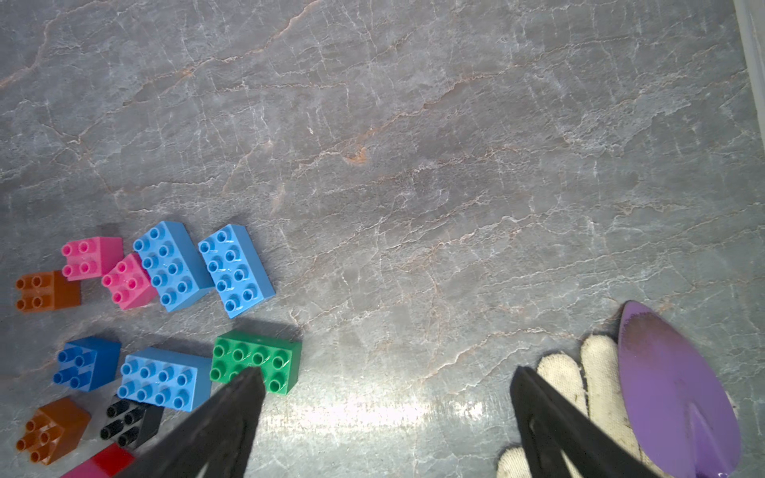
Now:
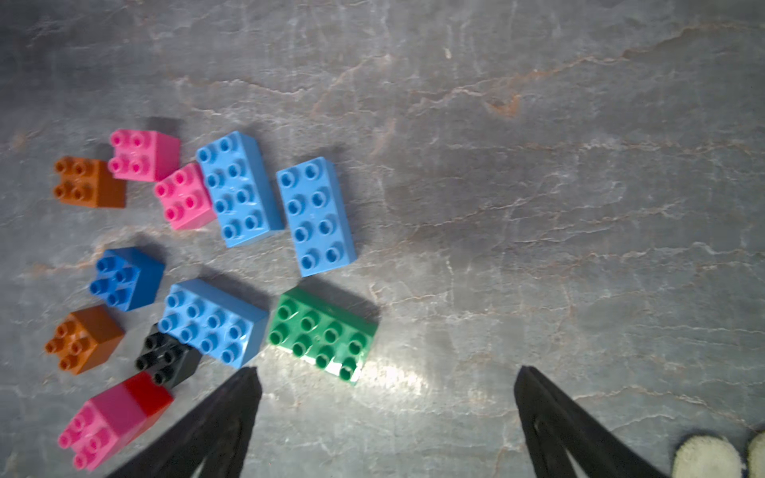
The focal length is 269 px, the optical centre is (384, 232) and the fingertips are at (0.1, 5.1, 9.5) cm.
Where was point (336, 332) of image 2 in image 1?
[262, 354]
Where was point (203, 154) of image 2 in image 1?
[138, 244]
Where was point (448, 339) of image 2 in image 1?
[356, 337]
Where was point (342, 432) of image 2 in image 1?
[291, 444]
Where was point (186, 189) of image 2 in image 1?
[128, 275]
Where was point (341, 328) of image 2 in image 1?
[266, 350]
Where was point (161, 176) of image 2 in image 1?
[107, 270]
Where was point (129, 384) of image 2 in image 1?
[98, 458]
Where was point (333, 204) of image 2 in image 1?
[243, 256]
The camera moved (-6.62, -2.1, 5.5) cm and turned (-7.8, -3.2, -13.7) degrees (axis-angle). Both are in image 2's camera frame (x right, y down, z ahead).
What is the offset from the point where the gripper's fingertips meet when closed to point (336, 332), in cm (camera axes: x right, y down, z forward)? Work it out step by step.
Same point in image 1: (262, 354)
Lens distortion: small
Without the rotation = (262, 354) rotated by (7.8, 3.2, 13.7) degrees = (265, 282)
Disparity in x = 265 - 336 = -71 px
Pixels from centre = 265 - 384 = -119 px
Depth = (focal length · move right - pixels from centre · move ahead) / disparity = (269 · (-6.62) - (-119) · 5.5) / (-71) = (-1780.78 - (-654.5)) / (-71) = -1126.28 / (-71) = 15.9 cm
Right of the camera ≈ -2.9 cm
Down from the camera ≈ 5.5 cm
Offset = (right, down, depth) - fingertips = (-2.9, 5.5, 15.9) - (0.1, 5.1, 9.5) = (-3.0, 0.4, 6.4) cm
Would closing now pinch that exact spot? no
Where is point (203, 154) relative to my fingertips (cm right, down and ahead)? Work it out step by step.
Same point in image 1: (138, 244)
Lens distortion: small
Without the rotation = (138, 244) rotated by (7.8, 3.2, 13.7) degrees = (168, 153)
Disparity in x = 168 - 203 = -35 px
Pixels from centre = 168 - 384 = -216 px
Depth = (focal length · move right - pixels from centre · move ahead) / disparity = (269 · (-6.62) - (-216) · 5.5) / (-35) = (-1780.78 - (-1188)) / (-35) = -592.78 / (-35) = 16.9 cm
Right of the camera ≈ -11.5 cm
Down from the camera ≈ -4.6 cm
Offset = (right, down, depth) - fingertips = (-11.5, -4.6, 16.9) - (0.1, 5.1, 9.5) = (-11.6, -9.7, 7.4) cm
Would closing now pinch that exact spot? no
